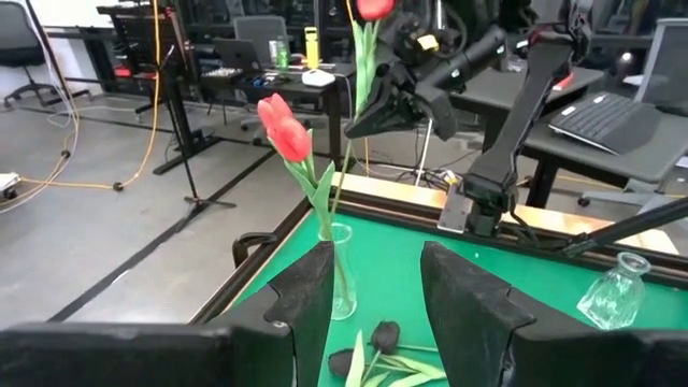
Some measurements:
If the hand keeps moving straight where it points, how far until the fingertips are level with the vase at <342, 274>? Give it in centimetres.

About 33.1 cm.

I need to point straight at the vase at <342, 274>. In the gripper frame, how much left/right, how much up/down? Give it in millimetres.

Left: 18 mm, then down: 217 mm.

